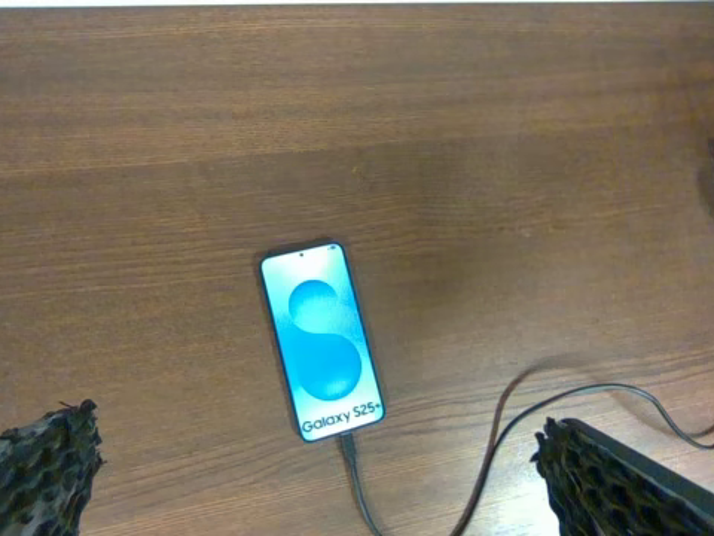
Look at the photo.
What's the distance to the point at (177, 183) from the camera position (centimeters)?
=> 40.4 cm
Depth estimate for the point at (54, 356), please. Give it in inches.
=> 14.1 in
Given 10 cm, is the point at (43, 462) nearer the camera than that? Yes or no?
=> yes
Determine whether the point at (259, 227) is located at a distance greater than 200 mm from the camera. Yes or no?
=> yes
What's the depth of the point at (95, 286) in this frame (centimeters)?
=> 37.4 cm
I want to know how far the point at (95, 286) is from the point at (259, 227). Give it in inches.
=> 5.5 in
